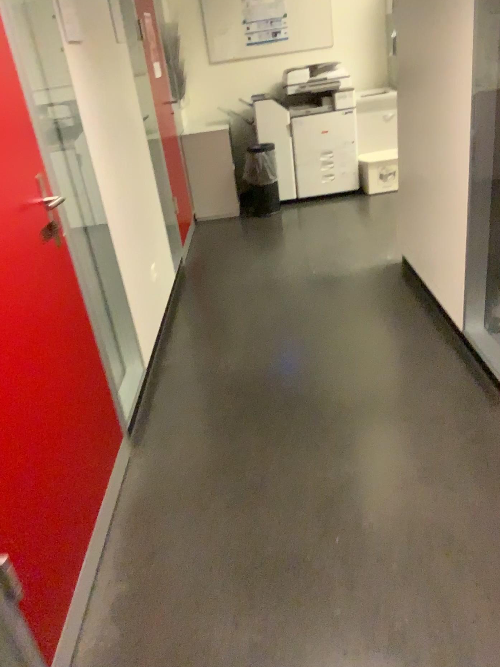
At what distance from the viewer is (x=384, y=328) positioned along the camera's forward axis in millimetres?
2973

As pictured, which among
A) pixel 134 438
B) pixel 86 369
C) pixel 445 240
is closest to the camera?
pixel 86 369

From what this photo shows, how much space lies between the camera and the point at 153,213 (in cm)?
342

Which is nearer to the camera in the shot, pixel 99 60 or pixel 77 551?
pixel 77 551

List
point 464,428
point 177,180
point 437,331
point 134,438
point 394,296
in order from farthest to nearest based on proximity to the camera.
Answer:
1. point 177,180
2. point 394,296
3. point 437,331
4. point 134,438
5. point 464,428

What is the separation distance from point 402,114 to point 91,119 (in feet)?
5.48

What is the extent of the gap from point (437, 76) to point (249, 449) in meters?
1.78

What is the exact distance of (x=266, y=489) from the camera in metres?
2.01

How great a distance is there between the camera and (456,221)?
2384 millimetres

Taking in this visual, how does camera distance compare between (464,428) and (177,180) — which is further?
(177,180)

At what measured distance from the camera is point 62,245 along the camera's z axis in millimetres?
1867

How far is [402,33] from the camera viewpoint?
2.89m

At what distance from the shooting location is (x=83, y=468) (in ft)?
5.94

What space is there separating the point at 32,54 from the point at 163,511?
67.1 inches

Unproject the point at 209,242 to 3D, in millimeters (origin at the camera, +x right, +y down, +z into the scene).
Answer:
(-332, -742, 4640)

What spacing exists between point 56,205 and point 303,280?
2.11 metres

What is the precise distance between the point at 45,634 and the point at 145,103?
3.35 meters

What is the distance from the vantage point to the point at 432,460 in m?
2.04

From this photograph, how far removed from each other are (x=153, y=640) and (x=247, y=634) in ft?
0.85

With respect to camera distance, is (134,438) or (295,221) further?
(295,221)

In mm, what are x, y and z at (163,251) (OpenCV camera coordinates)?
(-553, -530, 3640)

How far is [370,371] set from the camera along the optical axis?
262 centimetres

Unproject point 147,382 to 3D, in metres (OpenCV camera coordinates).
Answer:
(-0.48, 0.23, 2.69)
